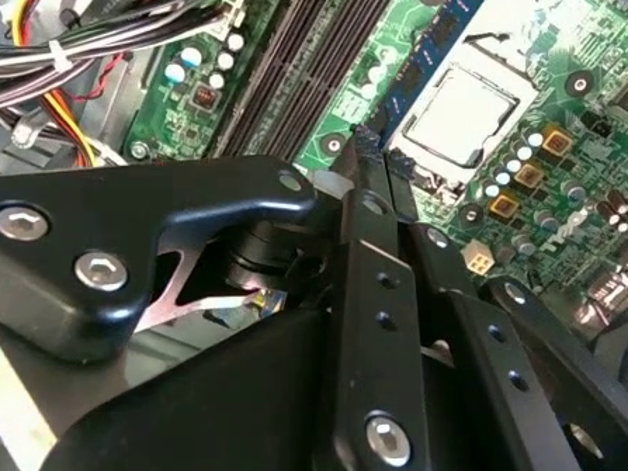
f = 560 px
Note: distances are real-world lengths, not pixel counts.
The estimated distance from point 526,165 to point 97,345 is two hundred ten millimetres.
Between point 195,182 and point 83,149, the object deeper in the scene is point 83,149.
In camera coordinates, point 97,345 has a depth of seventy-one millimetres.
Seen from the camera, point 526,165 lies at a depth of two hundred thirty-eight millimetres.
